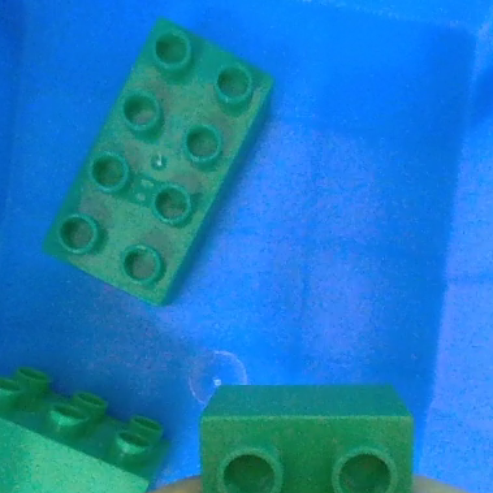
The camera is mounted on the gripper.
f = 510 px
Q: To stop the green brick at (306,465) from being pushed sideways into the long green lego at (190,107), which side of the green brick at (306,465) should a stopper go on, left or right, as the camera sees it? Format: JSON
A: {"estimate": "left"}
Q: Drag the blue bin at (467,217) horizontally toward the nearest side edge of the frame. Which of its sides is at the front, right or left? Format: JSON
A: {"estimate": "right"}
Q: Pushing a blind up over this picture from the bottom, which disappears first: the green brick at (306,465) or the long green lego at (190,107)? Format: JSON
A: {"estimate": "the green brick"}
